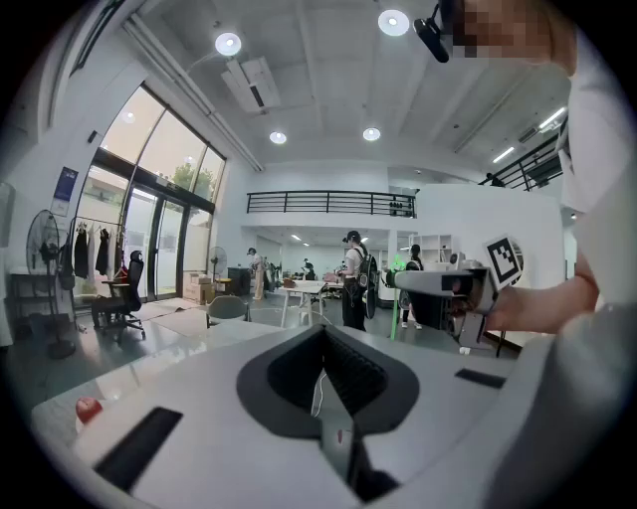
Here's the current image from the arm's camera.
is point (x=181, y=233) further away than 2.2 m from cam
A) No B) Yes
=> B)
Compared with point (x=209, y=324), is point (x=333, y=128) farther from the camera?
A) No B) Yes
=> B)
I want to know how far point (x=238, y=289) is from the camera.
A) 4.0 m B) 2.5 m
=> A)
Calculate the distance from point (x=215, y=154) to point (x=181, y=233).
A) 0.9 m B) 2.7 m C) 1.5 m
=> B)
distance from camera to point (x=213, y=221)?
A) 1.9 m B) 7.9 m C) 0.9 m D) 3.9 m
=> D)
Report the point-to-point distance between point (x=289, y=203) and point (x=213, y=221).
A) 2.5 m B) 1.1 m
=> A)
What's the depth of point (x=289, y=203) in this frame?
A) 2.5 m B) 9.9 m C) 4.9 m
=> C)
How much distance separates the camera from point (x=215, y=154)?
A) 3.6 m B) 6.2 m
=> A)
